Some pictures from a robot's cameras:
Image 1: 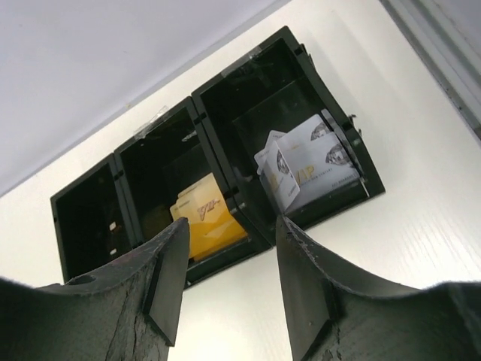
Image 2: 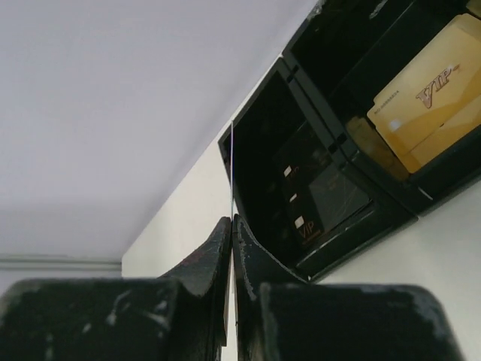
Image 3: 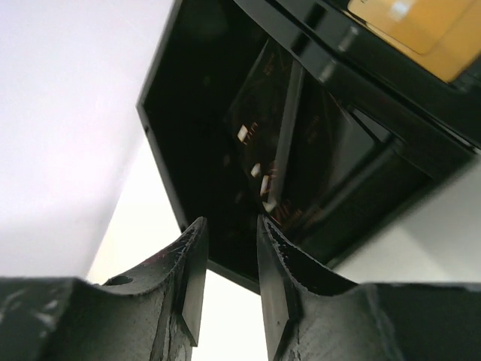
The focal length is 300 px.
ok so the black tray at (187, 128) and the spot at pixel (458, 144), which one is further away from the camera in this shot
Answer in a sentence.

Of the pair the black tray at (187, 128) and the spot at pixel (458, 144), the one farther out is the black tray at (187, 128).

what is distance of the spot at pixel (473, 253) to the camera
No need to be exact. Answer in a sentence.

The camera's distance to the spot at pixel (473, 253) comes out to 0.12 m.

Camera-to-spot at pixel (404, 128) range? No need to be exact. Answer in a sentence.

The z-distance from the camera to the spot at pixel (404, 128) is 0.10 m.

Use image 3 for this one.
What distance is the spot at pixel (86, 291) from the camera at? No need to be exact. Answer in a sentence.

The distance between the lens and the spot at pixel (86, 291) is 0.03 m.

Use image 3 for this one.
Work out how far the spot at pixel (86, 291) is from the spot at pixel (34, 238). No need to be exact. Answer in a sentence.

The distance separating the spot at pixel (86, 291) and the spot at pixel (34, 238) is roughly 0.63 m.

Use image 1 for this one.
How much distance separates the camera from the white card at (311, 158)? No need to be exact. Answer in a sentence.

The depth at the white card at (311, 158) is 0.31 m.

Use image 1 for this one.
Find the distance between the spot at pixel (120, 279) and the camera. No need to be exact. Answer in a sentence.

Looking through the camera, the spot at pixel (120, 279) is about 0.07 m away.

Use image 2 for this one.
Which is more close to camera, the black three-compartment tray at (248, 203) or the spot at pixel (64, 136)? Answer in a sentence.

For the black three-compartment tray at (248, 203) versus the spot at pixel (64, 136), closer to the camera is the black three-compartment tray at (248, 203).

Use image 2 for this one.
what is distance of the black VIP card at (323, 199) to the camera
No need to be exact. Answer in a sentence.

The black VIP card at (323, 199) is at a depth of 0.29 m.

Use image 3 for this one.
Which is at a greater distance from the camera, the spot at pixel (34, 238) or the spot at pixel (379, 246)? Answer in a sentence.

Depth comparison of the spot at pixel (34, 238) and the spot at pixel (379, 246): the farther is the spot at pixel (34, 238).

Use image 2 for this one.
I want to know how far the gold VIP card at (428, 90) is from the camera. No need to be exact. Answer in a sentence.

The estimated depth of the gold VIP card at (428, 90) from the camera is 0.22 m.

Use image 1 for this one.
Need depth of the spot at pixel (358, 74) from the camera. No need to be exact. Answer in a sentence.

The range from the camera to the spot at pixel (358, 74) is 0.33 m.

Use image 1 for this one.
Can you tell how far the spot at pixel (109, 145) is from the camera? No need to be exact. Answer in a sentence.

From the lens, the spot at pixel (109, 145) is about 0.47 m away.

